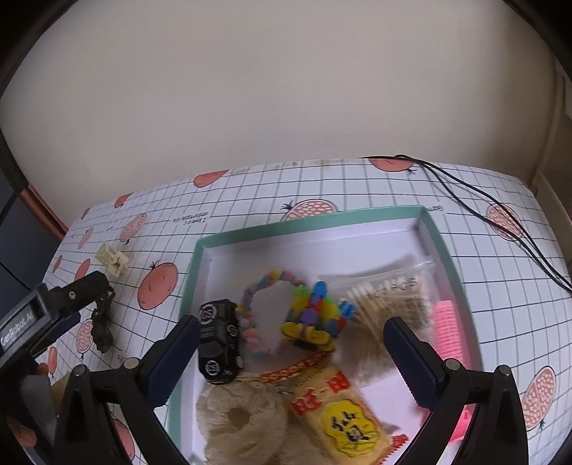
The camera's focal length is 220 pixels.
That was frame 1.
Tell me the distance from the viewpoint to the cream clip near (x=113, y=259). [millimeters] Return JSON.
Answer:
{"answer_mm": 234}
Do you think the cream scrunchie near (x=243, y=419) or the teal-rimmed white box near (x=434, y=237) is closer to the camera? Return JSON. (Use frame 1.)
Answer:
{"answer": "cream scrunchie"}
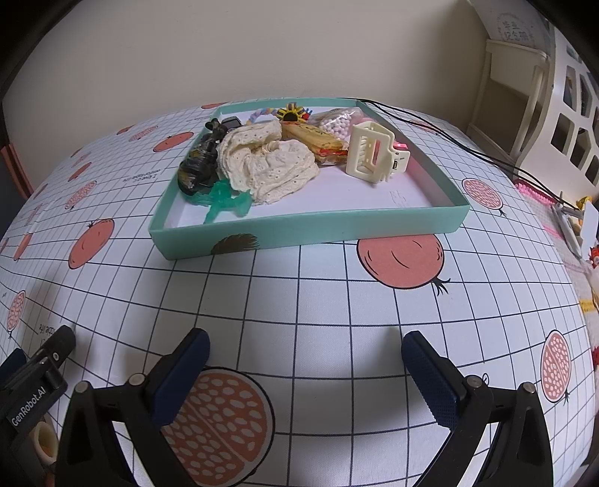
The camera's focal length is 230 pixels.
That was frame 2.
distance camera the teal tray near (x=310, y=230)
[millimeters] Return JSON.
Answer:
{"answer_mm": 142}
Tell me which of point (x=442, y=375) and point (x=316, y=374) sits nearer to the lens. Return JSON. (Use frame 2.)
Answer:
{"answer": "point (x=442, y=375)"}
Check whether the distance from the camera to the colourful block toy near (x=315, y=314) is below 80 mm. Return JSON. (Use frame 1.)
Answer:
{"answer": false}
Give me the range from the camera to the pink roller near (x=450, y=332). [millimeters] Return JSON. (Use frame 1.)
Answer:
{"answer_mm": 115}
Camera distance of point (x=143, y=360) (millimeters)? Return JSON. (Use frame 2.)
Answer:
{"answer_mm": 102}
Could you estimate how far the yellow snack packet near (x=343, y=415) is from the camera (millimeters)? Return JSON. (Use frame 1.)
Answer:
{"answer_mm": 101}
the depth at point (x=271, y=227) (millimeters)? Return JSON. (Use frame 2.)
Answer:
{"answer_mm": 134}
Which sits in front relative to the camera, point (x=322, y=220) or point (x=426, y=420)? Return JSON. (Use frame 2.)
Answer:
{"answer": "point (x=426, y=420)"}
